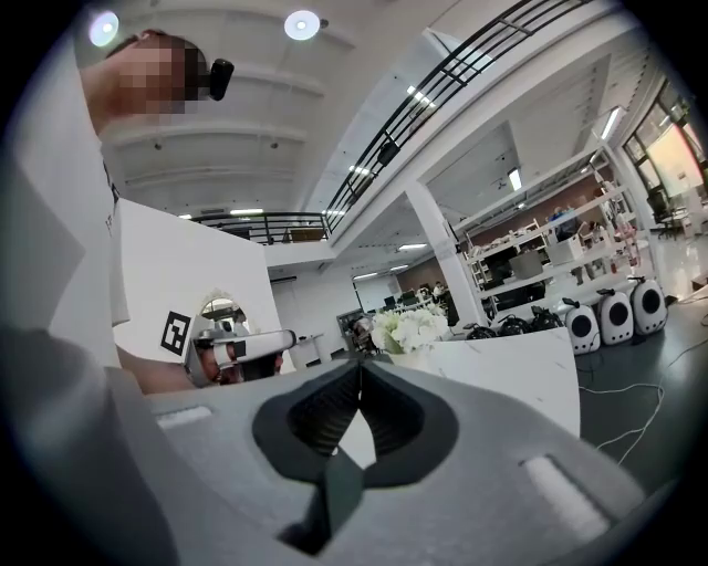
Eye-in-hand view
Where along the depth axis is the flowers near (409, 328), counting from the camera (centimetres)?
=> 28.9 centimetres, roughly.
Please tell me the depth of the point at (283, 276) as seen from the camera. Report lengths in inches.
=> Depth: 172.1 inches.
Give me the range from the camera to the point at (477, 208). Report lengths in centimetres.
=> Roughly 376.1 centimetres from the viewpoint.
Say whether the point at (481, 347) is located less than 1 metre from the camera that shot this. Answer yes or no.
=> Yes.
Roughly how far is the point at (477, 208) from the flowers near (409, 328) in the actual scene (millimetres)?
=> Roughly 5109 millimetres.
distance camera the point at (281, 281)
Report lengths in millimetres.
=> I'd estimate 4204 millimetres.
